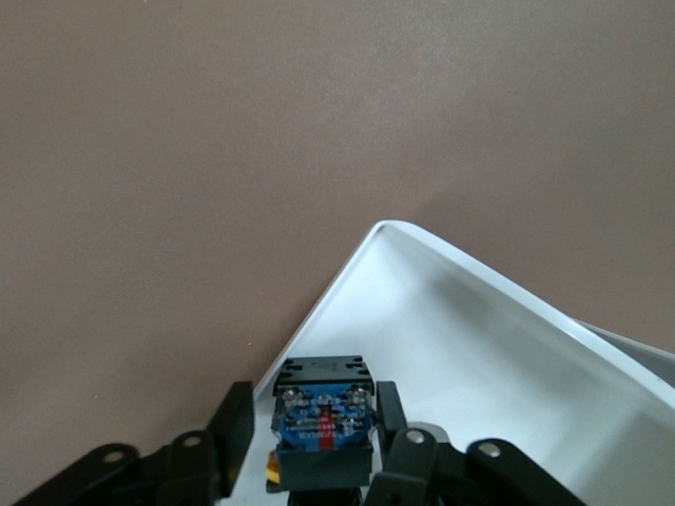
### If I'm looking through this camera, how far away is the white drawer tray @ (475, 348)? Answer in a sentence.
The range from the camera to the white drawer tray @ (475, 348) is 0.179 m.

### What's the depth to the button @ (322, 422)? Answer in a sentence.
From the lens, the button @ (322, 422) is about 0.134 m away.

### Which is closer to where the photo was taken from, pixel (441, 190) or pixel (516, 365)? Answer in a sentence.
Out of pixel (441, 190) and pixel (516, 365), closest to the camera is pixel (516, 365).

### Q: distance between the button @ (322, 422) and the white drawer tray @ (475, 348)? Answer in a sentence.
Taking depth into account, the button @ (322, 422) and the white drawer tray @ (475, 348) are 0.080 m apart.

### Assess if pixel (345, 59) is at a larger distance from the camera than pixel (375, 371). (Y/N)
Y.

### Estimate the real-world distance between pixel (516, 365) and pixel (345, 59). Tell me briefly.
Straight-line distance, pixel (516, 365) to pixel (345, 59): 0.184 m.

### Kindly provide the distance between pixel (213, 324) and pixel (441, 190). Answer in a sentence.
Measured in 3D, the distance from pixel (213, 324) to pixel (441, 190) is 0.155 m.

